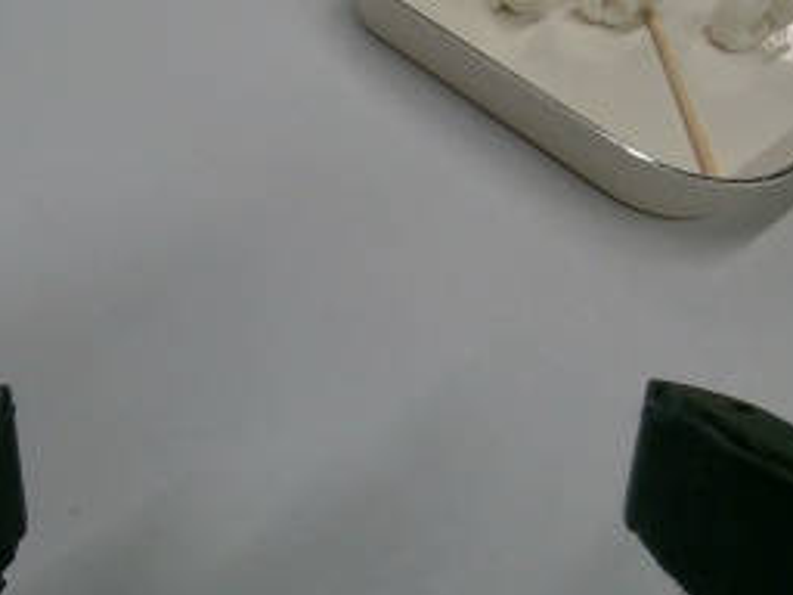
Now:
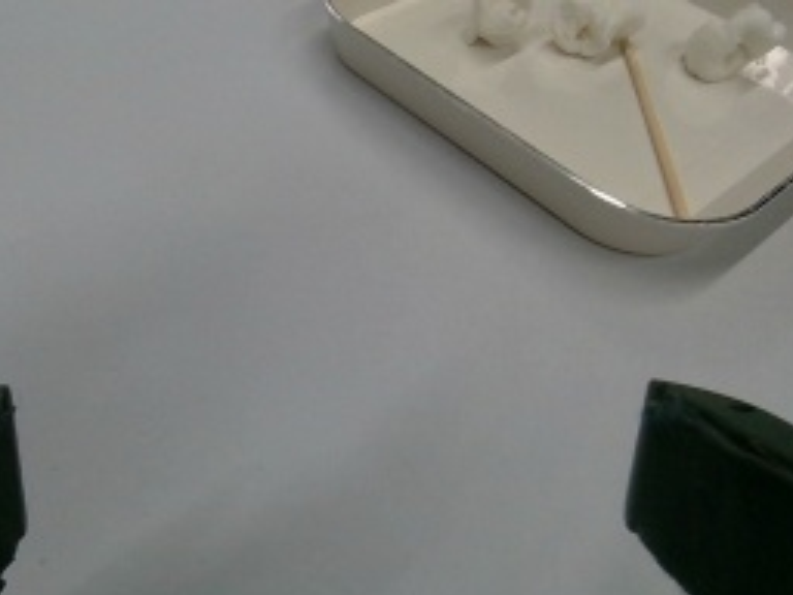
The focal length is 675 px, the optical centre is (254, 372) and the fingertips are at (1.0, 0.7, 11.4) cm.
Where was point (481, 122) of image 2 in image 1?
[510, 80]
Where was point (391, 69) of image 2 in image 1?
[418, 29]
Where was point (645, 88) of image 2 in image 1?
[670, 56]
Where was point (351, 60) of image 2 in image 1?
[376, 24]
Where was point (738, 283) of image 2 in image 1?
[771, 246]
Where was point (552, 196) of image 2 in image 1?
[582, 158]
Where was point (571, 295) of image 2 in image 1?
[603, 257]
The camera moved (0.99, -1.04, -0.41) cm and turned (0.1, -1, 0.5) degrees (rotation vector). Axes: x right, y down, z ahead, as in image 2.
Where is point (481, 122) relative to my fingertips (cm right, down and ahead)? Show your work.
Match in image 1: (510, 80)
Lens distortion: small
Without the rotation = (510, 80) rotated by (-0.1, 1, -0.5) degrees = (521, 77)
Disparity in y = 77 - 122 = -45 px
Pixels from centre = 77 - 372 = -295 px
Depth = (focal length * move down - pixels from centre * move ahead) / disparity = (675 * (-1.04) - (-295) * (-0.41)) / (-45) = (-702 - 120.95) / (-45) = -822.95 / (-45) = 18.3 cm
Right of the camera = (x - centre x) * depth / focal length = (481 - 254) * 18.3 / 675 = 6.2 cm
Down from the camera = (y - centre y) * depth / focal length = (122 - 372) * 18.3 / 675 = -6.8 cm
Offset = (right, down, depth) - fingertips = (6.2, -6.8, 18.3) - (1.0, 0.7, 11.4) = (5.2, -7.5, 6.9) cm
Between the fingers? no
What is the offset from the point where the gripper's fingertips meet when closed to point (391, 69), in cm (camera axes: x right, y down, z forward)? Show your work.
Match in image 1: (418, 29)
Lens distortion: small
Without the rotation = (418, 29) rotated by (-0.1, 1, -0.5) degrees = (427, 28)
Disparity in y = 28 - 69 = -41 px
Pixels from centre = 28 - 372 = -344 px
Depth = (focal length * move down - pixels from centre * move ahead) / disparity = (675 * (-1.04) - (-344) * (-0.41)) / (-41) = (-702 - 141.04) / (-41) = -843.04 / (-41) = 20.6 cm
Right of the camera = (x - centre x) * depth / focal length = (391 - 254) * 20.6 / 675 = 4.2 cm
Down from the camera = (y - centre y) * depth / focal length = (69 - 372) * 20.6 / 675 = -9.2 cm
Offset = (right, down, depth) - fingertips = (4.2, -9.2, 20.6) - (1.0, 0.7, 11.4) = (3.2, -9.9, 9.2) cm
Between the fingers? no
